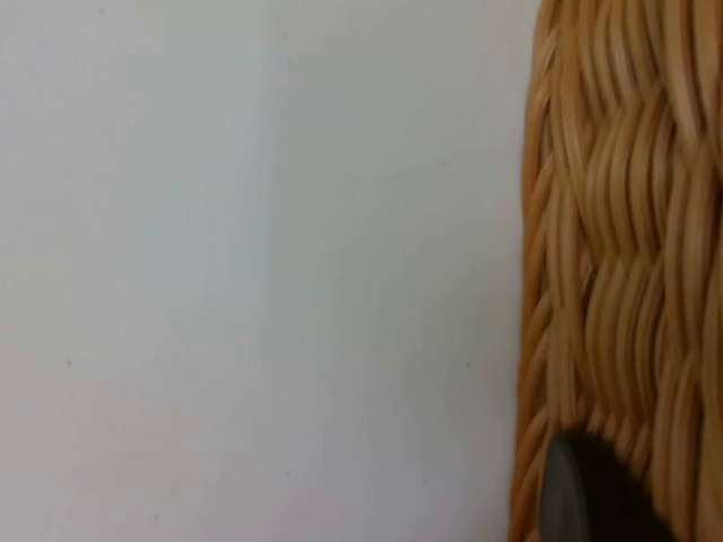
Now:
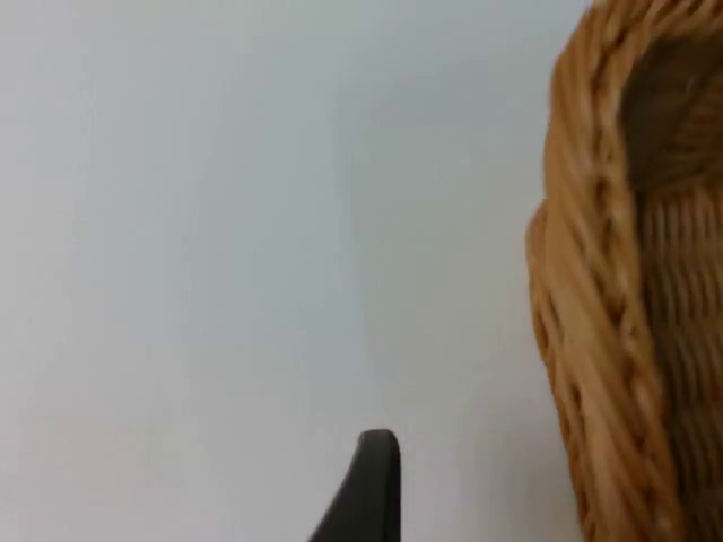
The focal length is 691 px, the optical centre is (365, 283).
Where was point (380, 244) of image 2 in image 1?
out of view
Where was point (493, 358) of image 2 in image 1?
[443, 165]
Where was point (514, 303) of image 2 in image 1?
[491, 93]
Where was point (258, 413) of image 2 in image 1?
[42, 136]
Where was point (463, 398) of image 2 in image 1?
[390, 211]
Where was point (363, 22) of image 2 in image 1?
out of view
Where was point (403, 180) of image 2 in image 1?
out of view
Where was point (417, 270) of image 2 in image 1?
out of view
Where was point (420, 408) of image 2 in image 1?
[326, 208]
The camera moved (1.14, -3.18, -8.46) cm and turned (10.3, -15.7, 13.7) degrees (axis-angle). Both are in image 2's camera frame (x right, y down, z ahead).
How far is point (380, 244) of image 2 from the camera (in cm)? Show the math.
Match in image 1: out of view, so can't triangulate
Depth by eye ≈ 22.2 cm
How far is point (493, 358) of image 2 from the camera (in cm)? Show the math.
Match in image 1: (443, 165)
Lens distortion: small
With the camera's turn undone = (443, 165) rotated by (-10.3, 15.7, -13.7) degrees = (624, 247)
Disparity in x = 624 - 493 = 131 px
Pixels from centre = 624 - 365 = 259 px
Depth = (focal length * move right - pixels from centre * move ahead) / disparity = (691 * 1.14 - 259 * (-8.46)) / 131 = (787.74 - (-2191.14)) / 131 = 2978.88 / 131 = 22.7 cm
